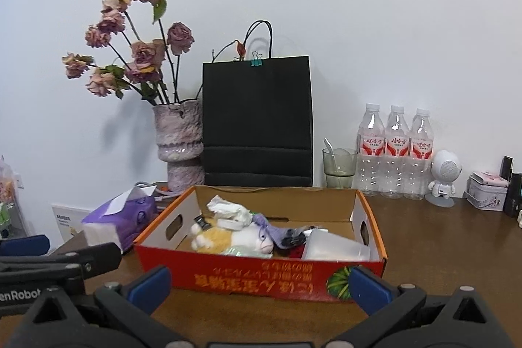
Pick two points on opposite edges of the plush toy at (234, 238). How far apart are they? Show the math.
Real size ~ 13.2 cm
Endpoints: (190, 233), (273, 243)
Size in the image = sqrt((273 - 190)**2 + (243 - 233)**2) = 84 px
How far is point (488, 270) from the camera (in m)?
0.327
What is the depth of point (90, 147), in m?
0.866
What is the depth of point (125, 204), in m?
0.446
